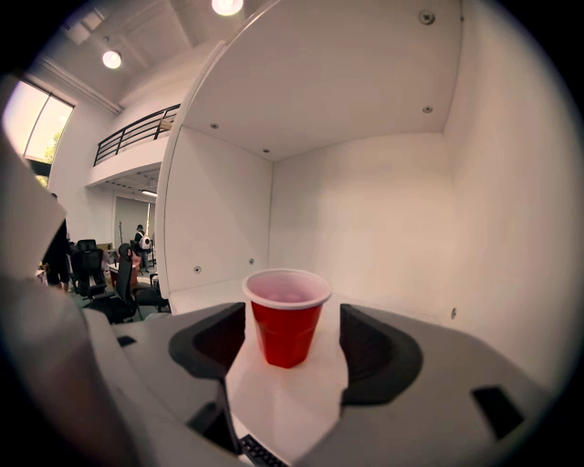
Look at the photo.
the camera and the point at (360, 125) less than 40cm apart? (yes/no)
Yes

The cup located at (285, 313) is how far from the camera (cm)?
8.7

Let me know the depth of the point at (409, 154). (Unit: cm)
16.6

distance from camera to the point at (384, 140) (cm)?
19.0

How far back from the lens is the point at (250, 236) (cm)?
32.7

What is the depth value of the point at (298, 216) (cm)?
31.0

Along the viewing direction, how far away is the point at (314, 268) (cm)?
28.7

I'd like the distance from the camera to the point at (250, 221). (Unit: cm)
32.4

